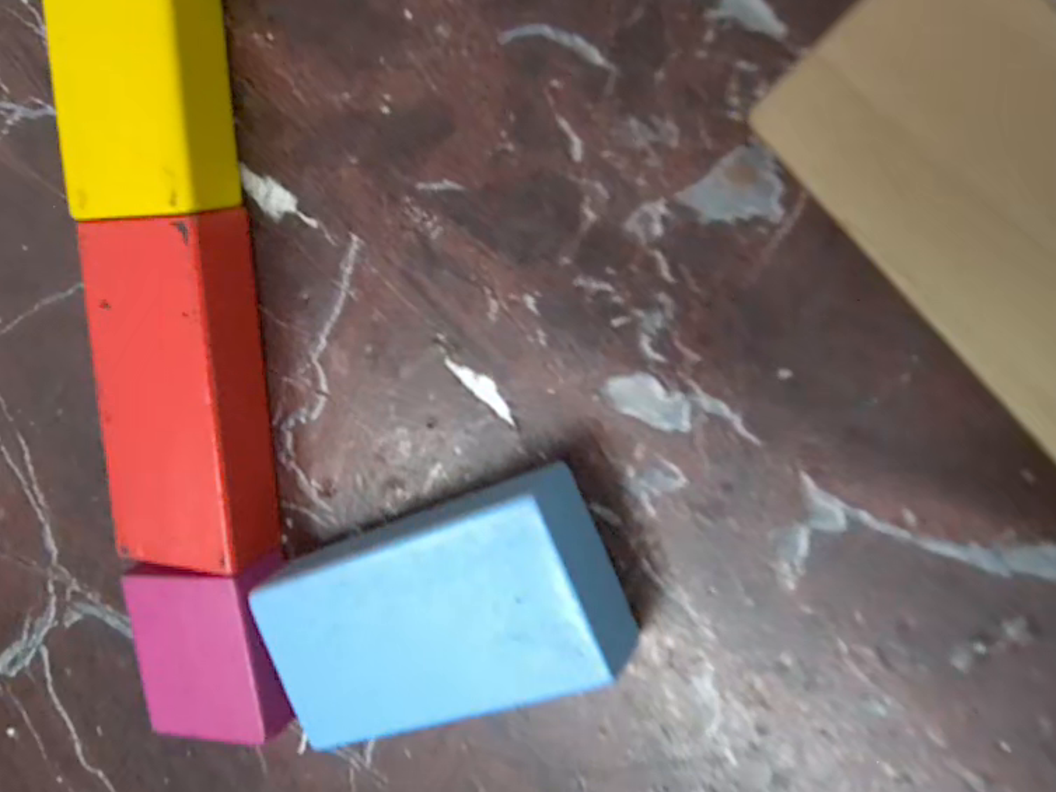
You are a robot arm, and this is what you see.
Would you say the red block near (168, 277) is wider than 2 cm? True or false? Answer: true
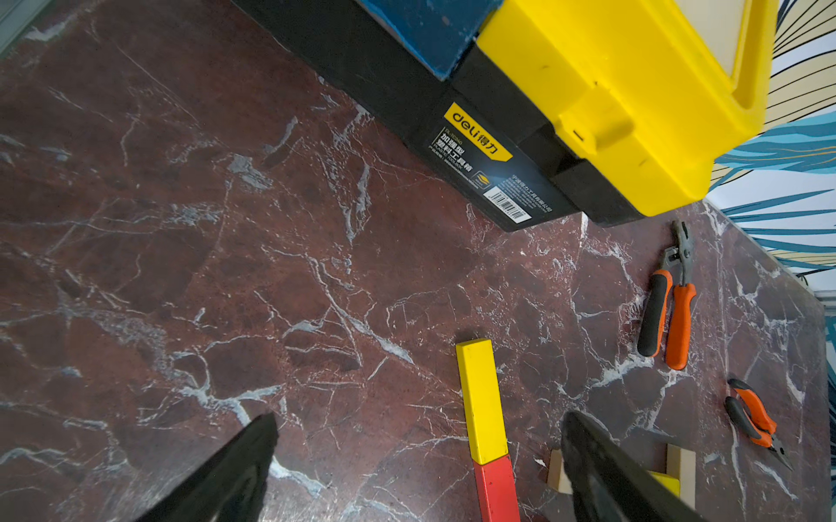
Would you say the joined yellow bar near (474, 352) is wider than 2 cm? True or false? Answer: true
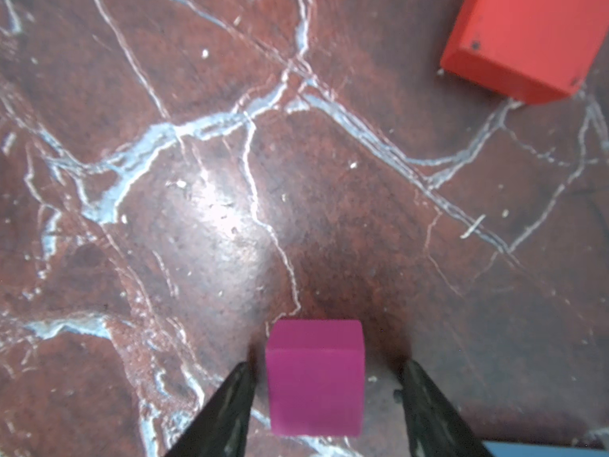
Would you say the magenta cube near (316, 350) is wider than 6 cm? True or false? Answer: false
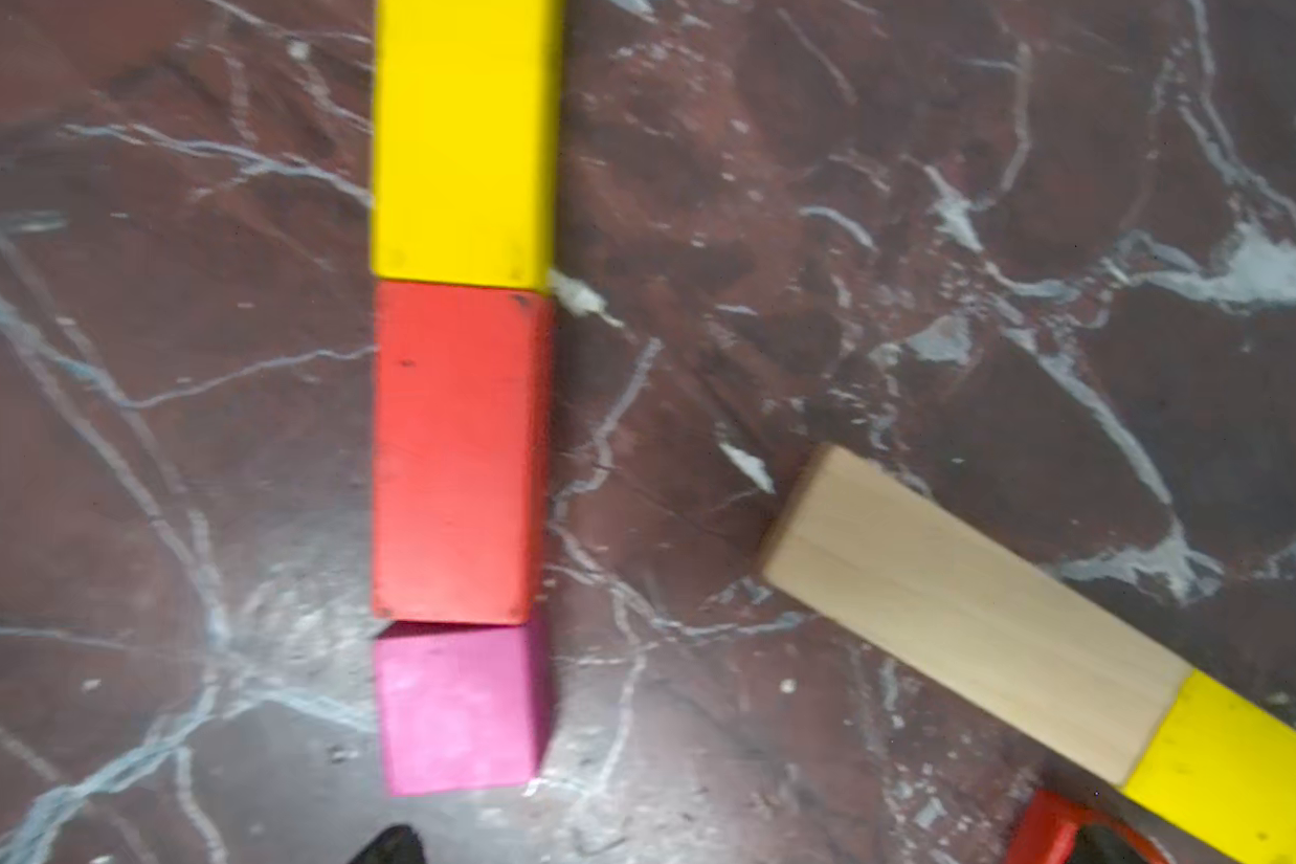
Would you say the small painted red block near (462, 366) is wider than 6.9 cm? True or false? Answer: false
